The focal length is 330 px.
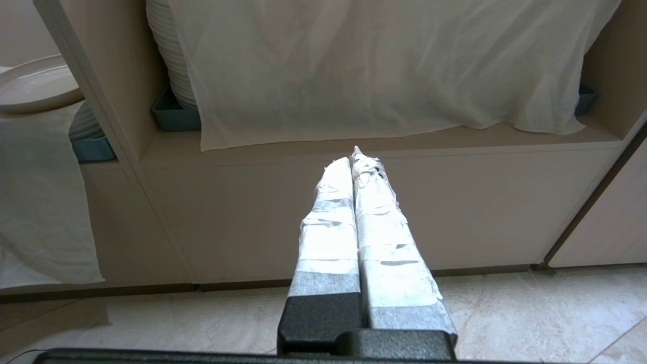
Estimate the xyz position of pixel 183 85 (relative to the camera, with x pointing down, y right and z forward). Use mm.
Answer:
(-165, -233, 537)

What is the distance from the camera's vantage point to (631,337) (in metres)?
0.669

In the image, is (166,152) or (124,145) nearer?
(124,145)

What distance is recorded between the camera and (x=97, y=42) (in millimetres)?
428

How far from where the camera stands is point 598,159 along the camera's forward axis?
1.831 feet

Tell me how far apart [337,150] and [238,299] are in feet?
1.515

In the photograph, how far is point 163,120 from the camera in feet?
1.837

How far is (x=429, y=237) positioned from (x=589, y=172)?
30.6 cm

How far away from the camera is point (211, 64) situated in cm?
49.8

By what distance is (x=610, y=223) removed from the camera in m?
0.662

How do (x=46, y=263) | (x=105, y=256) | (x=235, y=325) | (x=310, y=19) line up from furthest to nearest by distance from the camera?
(x=235, y=325) → (x=105, y=256) → (x=46, y=263) → (x=310, y=19)

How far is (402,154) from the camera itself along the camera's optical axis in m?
0.527

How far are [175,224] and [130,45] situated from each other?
312 millimetres

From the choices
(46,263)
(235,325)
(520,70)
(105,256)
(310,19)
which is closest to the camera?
(310,19)

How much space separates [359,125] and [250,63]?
0.200m

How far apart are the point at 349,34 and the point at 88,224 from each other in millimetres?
538

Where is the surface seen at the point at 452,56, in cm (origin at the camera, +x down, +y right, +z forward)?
(-20.3, 20.6, 51.3)

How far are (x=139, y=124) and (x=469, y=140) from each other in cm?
54.1

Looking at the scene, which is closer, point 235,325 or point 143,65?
point 143,65

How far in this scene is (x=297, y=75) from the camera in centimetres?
52.1

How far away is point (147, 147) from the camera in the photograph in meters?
0.538

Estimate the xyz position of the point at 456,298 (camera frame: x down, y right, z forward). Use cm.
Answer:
(26.3, 30.6, 74.2)
